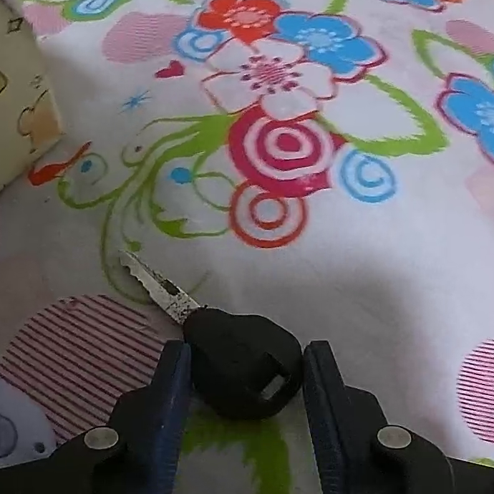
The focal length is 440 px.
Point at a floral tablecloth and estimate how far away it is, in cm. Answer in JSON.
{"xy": [393, 254], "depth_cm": 15.7}
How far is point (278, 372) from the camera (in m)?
0.120
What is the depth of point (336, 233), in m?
0.160
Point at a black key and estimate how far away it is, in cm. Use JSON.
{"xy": [236, 368], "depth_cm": 11.9}
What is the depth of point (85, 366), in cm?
12.7
